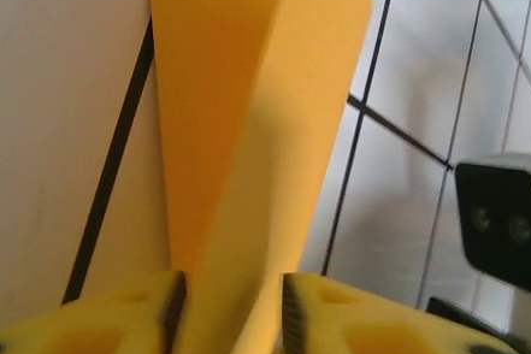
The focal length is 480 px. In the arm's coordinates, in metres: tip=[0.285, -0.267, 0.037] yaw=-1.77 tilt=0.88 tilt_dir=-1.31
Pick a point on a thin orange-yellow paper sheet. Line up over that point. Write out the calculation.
Thin orange-yellow paper sheet: at (234, 101)
Spot straight below the gripper: (144, 253)
Gap right in the picture ≈ 0.027 m
Gap up in the picture ≈ 0.035 m
Picture right, in the arm's axes = (cos(yaw), sin(yaw)) = (cos(-1.77), sin(-1.77)) = (-0.198, -0.980)
Picture up, in the arm's axes = (-sin(yaw), cos(yaw)) = (0.980, -0.198)
Move = gap right × picture right + gap up × picture up = 0.027 × (-0.198, -0.980) + 0.035 × (0.980, -0.198) = (0.029, -0.033) m
Target = tip + move = (0.285, -0.267) + (0.029, -0.033) = (0.314, -0.300) m
Distance to move = √(0.029² + (-0.033)²) = 0.044 m
Lined up before moving (within 0.02 m)? 0.044 ≥ 0.02, so no
